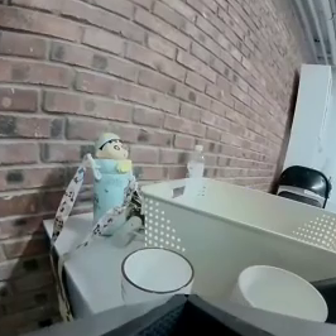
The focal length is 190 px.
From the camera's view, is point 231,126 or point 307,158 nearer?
point 231,126

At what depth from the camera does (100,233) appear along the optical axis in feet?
1.13

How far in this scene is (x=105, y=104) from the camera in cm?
50.3

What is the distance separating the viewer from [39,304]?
427 millimetres

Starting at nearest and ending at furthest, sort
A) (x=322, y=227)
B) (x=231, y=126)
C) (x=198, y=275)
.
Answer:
1. (x=198, y=275)
2. (x=322, y=227)
3. (x=231, y=126)

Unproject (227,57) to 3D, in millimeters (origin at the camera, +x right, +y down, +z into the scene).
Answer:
(261, -512, 812)

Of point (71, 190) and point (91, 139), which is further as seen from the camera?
point (91, 139)

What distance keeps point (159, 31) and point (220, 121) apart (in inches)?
18.19

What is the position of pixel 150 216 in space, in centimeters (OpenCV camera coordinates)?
(-2.6, 7.2, 27.9)

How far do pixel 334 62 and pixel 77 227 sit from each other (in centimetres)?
327.7

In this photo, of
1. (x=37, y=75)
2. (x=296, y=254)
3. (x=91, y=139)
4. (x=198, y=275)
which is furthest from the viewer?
(x=91, y=139)

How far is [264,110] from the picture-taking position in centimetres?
118.3

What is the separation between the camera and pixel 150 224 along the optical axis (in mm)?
281

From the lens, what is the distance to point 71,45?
16.16 inches

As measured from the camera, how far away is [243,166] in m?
1.12

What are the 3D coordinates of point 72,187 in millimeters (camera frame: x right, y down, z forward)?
(-188, 34, 359)

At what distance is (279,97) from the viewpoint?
1341mm

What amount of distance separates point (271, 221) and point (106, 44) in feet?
1.97

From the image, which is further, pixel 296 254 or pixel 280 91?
pixel 280 91

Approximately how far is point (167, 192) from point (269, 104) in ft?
4.00

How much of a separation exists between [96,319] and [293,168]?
1.77 meters

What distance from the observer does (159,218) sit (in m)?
0.27

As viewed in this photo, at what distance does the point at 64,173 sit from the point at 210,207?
0.38 m
